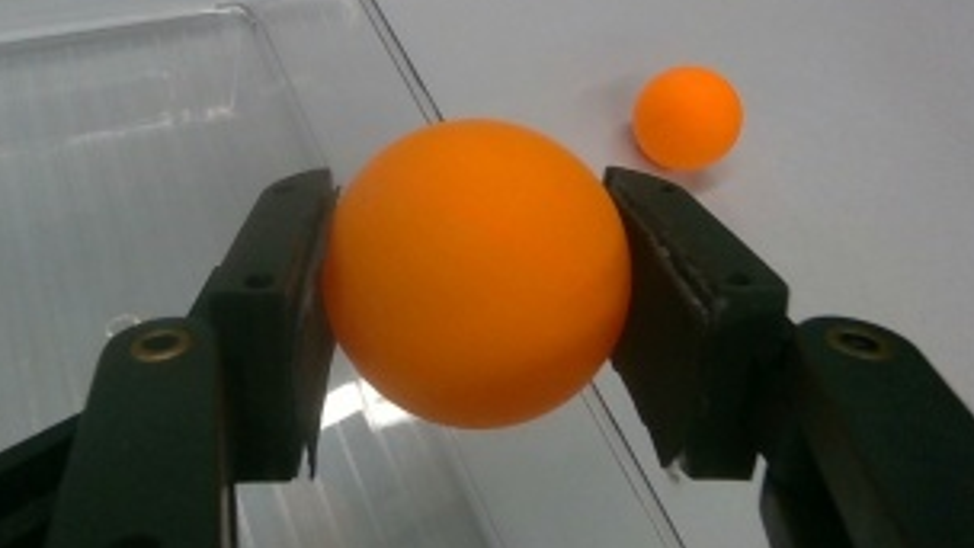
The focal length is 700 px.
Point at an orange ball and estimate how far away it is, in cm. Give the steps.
Pixel: (690, 110)
Edges: (632, 118), (741, 118)
Size in pixels = 741 − 632 = 109 px
Real size ≈ 3.9 cm
Distance = focal length × real size / size in pixels = 700 × 3.9 / 109 = 25.0 cm
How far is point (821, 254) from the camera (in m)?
0.274
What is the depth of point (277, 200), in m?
0.093
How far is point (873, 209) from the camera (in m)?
0.294
